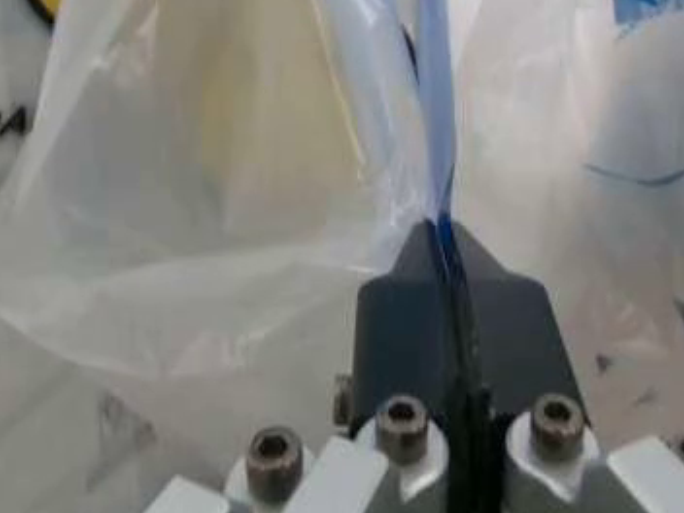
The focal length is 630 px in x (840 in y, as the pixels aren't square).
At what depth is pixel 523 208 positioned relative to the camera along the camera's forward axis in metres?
0.70

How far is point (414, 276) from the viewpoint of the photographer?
119 millimetres

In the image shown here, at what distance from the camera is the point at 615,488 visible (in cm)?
7.2

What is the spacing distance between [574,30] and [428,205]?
491 mm

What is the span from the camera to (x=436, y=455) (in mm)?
87

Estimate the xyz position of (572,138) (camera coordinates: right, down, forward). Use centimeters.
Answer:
(25.3, -9.6, 67.4)

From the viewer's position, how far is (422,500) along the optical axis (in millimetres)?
84

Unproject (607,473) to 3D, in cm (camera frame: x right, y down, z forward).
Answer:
(3.2, 1.9, 7.3)

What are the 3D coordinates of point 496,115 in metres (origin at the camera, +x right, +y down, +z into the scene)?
(0.145, -0.099, 0.582)

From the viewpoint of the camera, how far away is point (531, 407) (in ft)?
0.30

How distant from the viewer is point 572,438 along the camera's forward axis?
0.273ft

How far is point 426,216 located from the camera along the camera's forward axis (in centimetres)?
13.8

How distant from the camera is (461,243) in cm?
12.6
